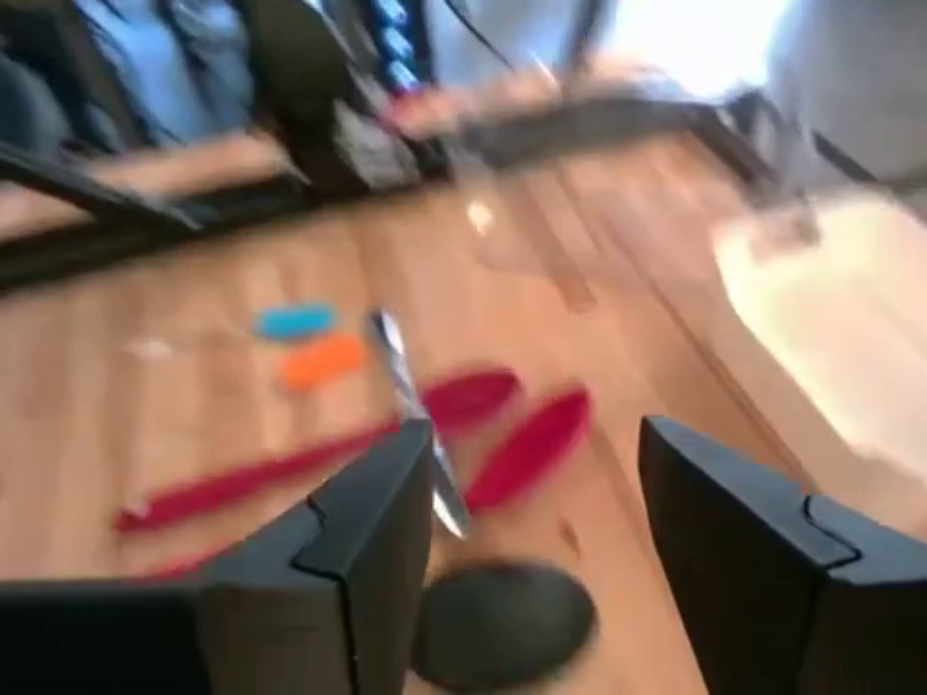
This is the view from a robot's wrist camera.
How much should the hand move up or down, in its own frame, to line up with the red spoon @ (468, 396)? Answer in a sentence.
Go 4.9 inches down.
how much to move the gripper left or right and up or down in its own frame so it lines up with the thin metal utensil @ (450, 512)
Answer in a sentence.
Go 1.3 inches left and 6.2 inches down.
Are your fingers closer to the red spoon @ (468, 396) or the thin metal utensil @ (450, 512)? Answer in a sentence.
Closest is the thin metal utensil.
